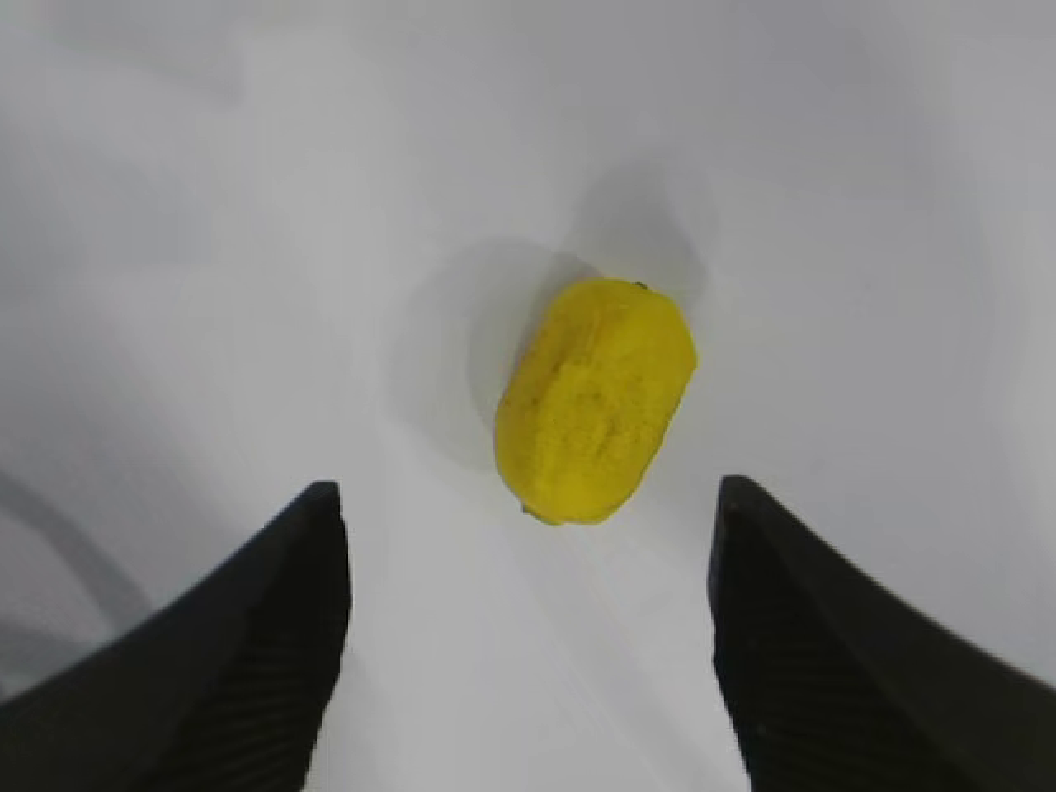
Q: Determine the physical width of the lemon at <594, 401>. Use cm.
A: 4.7
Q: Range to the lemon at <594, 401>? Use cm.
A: 21.3
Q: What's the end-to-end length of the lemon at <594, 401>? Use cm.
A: 7.1
